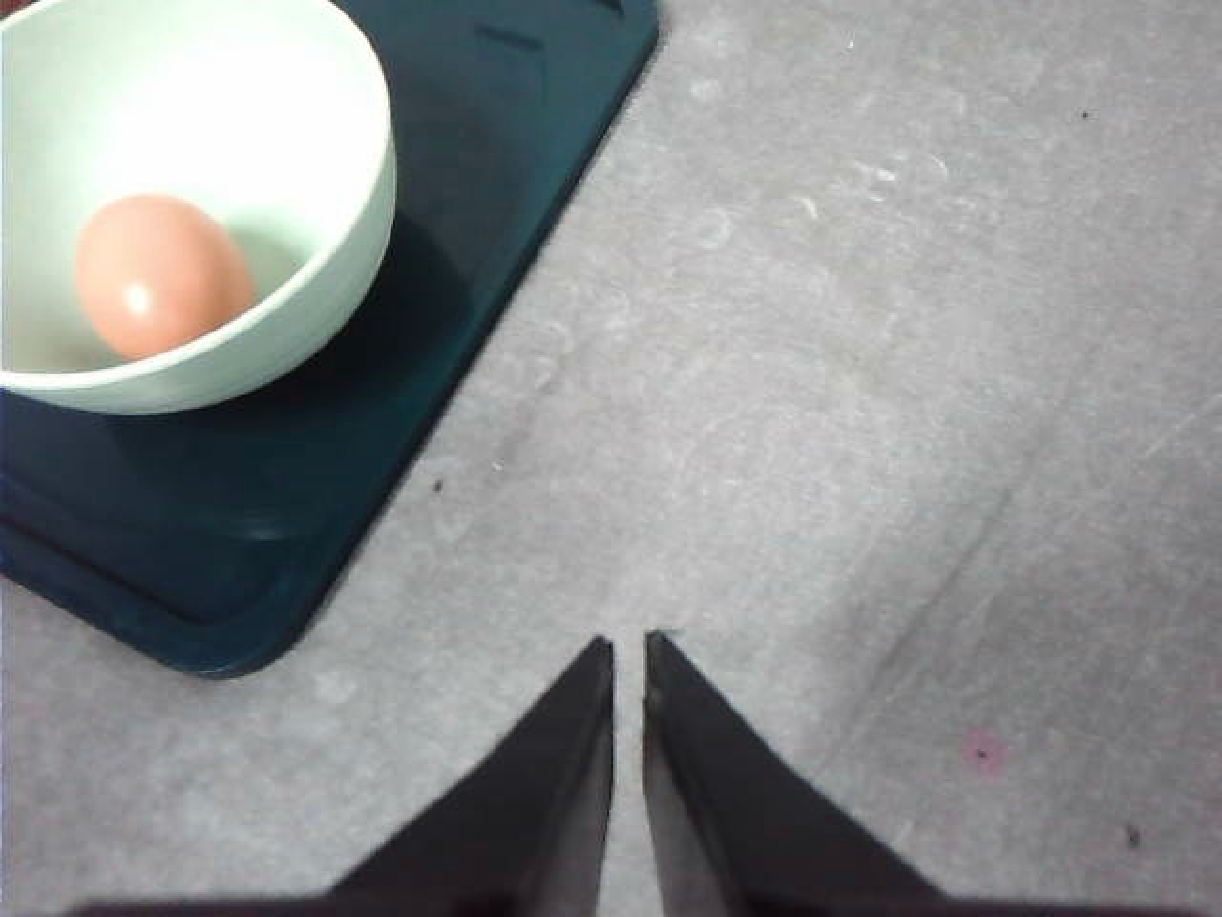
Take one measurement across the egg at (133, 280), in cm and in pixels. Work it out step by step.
Real size: about 4.1 cm
Endpoints: (81, 307), (224, 235)
Size in pixels = sqrt((224 - 81)^2 + (307 - 235)^2) = 160 px
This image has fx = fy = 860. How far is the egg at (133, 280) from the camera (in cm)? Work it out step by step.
Distance = focal length * real size / size in pixels = 860 * 4.1 / 160 = 22.0 cm
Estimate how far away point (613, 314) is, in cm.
26.3
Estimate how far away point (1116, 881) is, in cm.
20.0
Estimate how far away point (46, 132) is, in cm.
24.2
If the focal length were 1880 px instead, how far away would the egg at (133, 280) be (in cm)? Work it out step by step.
Distance = focal length * real size / size in pixels = 1880 * 4.1 / 160 = 48.2 cm
